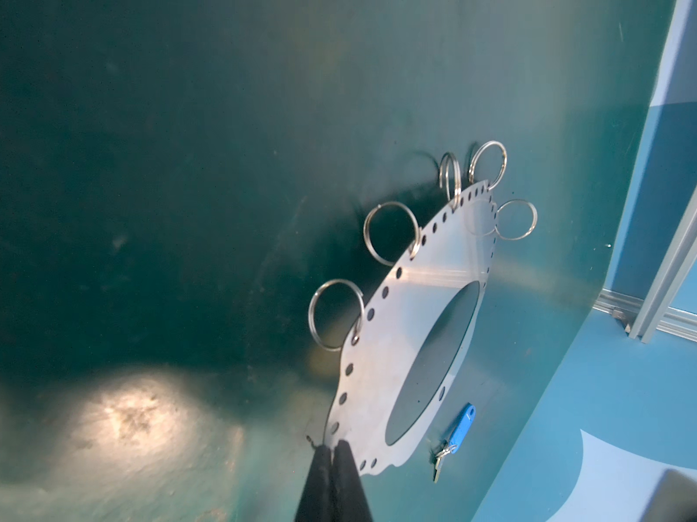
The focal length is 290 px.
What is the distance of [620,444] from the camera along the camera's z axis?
0.525 m

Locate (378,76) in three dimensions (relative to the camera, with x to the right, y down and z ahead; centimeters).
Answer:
(1.0, -5.7, 10.5)

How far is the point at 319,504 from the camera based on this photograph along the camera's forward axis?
6.2 cm

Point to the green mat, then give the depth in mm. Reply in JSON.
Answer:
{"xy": [146, 181], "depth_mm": 68}

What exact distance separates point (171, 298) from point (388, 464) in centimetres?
18.7

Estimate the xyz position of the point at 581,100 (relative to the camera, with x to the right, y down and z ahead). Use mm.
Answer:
(167, -106, 233)

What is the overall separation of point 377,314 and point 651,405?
2.319 feet

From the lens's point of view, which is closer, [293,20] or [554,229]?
[293,20]

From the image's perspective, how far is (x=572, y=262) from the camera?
0.373m

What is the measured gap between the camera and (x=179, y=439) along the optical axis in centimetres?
8.9

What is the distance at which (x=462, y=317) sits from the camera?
0.688 ft

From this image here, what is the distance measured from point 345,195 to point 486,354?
231 mm

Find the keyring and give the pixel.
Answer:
(357,329)

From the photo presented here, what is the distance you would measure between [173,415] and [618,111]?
0.410 metres

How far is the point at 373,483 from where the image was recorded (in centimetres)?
19.5

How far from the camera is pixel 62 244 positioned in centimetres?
6.0

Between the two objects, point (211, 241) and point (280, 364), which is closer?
point (211, 241)

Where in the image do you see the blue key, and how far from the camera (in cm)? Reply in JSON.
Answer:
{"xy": [461, 427], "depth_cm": 27.6}

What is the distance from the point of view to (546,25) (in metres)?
0.168

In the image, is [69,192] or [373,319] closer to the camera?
[69,192]
